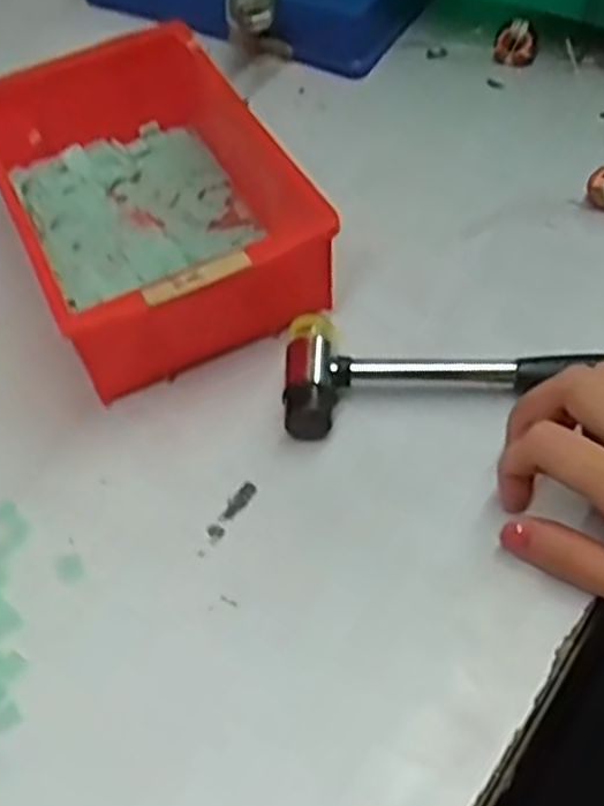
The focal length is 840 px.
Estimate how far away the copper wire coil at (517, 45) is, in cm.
52.7
